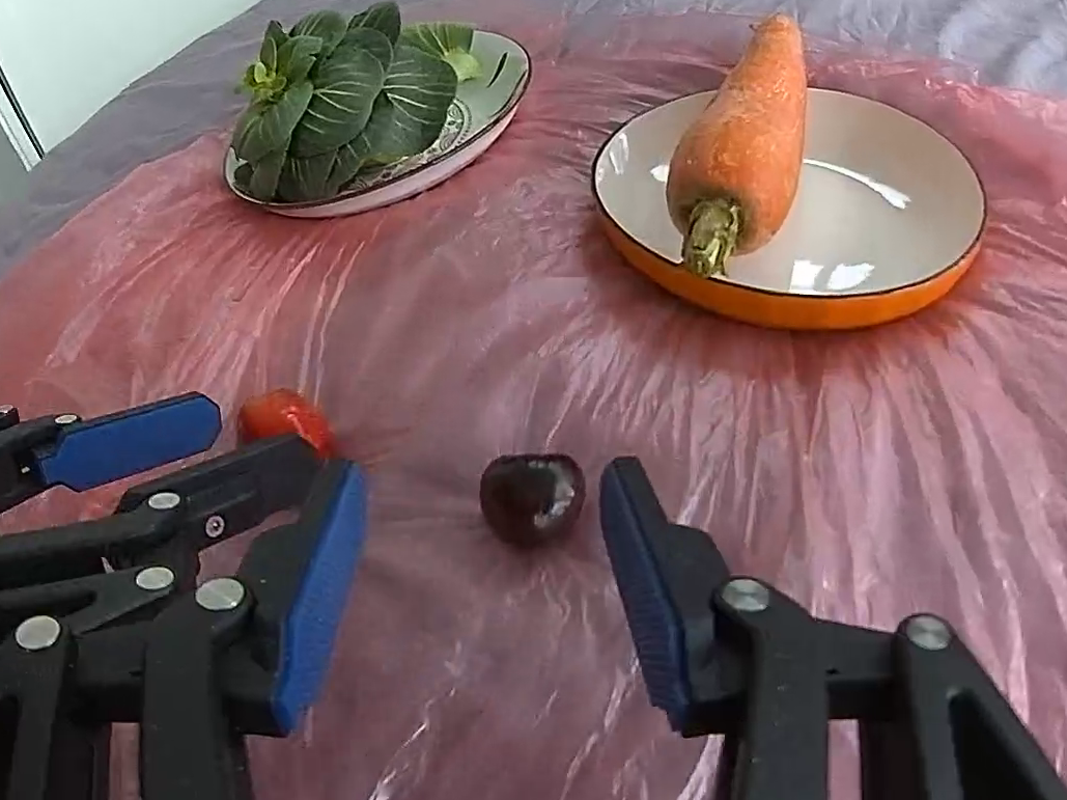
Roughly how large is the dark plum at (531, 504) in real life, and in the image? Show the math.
True span ~ 2.5 cm
Endpoints: (531, 453), (531, 548)
Apparent span = 548 - 453 = 95 px
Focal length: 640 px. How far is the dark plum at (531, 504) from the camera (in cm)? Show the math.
Depth = focal length * true span / apparent span = 640 * 2.5 / 95 = 16.8 cm
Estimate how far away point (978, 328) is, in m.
0.172
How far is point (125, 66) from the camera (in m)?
0.890
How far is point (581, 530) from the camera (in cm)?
16.4
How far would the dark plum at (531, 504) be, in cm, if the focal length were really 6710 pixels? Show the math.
Depth = focal length * true span / apparent span = 6710 * 2.5 / 95 = 176.6 cm
